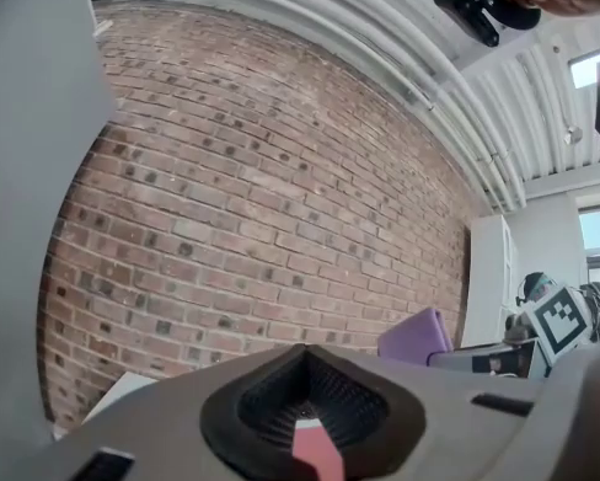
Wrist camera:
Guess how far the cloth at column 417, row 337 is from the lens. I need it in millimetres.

About 204 mm from the camera.

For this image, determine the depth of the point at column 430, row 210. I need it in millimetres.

1022 mm or so.

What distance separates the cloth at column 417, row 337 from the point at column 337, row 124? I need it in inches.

About 35.5 in, straight-line.

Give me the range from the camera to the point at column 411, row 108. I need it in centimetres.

About 116.2 cm.

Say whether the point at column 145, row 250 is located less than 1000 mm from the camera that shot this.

yes

